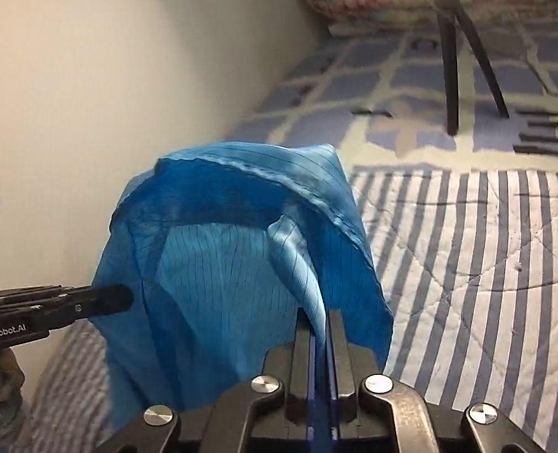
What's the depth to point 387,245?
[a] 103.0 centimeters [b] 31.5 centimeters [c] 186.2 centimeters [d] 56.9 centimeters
b
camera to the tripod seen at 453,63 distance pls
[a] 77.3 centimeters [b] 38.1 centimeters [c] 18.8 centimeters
b
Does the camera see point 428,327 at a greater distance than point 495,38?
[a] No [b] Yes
a
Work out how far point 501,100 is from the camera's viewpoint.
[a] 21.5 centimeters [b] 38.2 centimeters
b
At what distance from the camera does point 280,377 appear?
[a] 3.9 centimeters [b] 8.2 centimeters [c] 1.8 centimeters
b
